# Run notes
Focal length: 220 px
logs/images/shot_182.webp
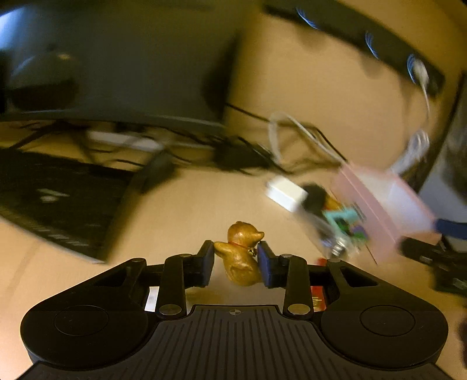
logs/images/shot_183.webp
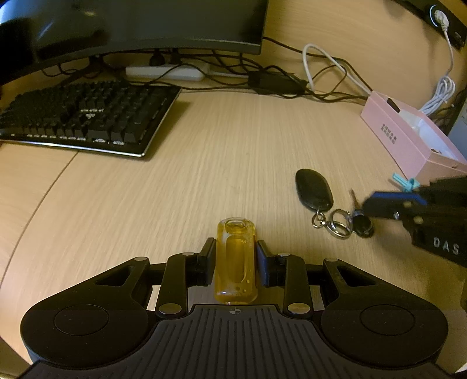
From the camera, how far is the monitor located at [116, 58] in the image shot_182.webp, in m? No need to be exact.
I'd say 0.23 metres.

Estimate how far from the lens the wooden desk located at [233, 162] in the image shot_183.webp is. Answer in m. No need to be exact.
Approximately 0.25 metres.

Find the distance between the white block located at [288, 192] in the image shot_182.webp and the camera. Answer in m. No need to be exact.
Maybe 0.34 metres.

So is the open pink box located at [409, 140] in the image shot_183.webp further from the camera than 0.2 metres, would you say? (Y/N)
Y

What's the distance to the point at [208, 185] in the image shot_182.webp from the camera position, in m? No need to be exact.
Looks like 0.35 metres.

